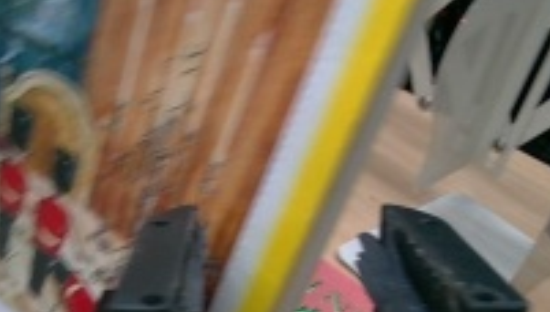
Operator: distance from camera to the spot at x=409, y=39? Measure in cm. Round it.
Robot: It's about 10 centimeters away.
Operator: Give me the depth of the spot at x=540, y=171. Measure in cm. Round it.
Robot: Estimated at 49 centimeters.
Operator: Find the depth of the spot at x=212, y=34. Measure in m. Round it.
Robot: Maybe 0.11 meters.
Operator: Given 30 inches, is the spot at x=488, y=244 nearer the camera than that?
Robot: yes
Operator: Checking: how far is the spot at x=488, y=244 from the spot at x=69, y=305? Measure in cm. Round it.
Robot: Best guess: 30 centimeters.
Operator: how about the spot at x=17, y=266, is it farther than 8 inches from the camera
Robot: no
